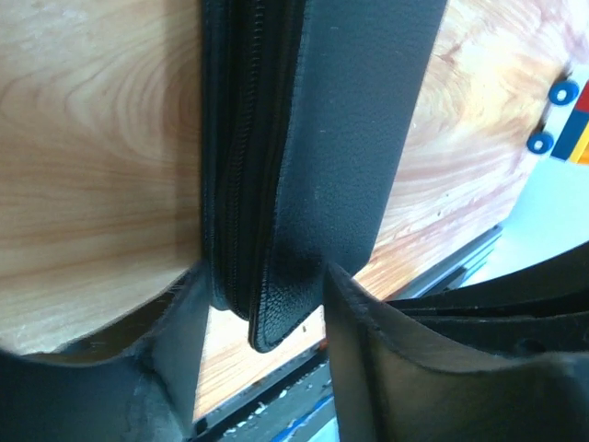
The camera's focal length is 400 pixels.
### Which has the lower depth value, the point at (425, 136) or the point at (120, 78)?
the point at (120, 78)

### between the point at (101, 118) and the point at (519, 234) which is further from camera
the point at (519, 234)

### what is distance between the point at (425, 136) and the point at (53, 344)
234 millimeters

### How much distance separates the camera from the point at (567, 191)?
667 millimeters

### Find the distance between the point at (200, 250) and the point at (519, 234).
734 millimeters

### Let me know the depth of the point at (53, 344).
117 millimeters

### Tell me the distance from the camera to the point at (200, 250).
149 millimeters

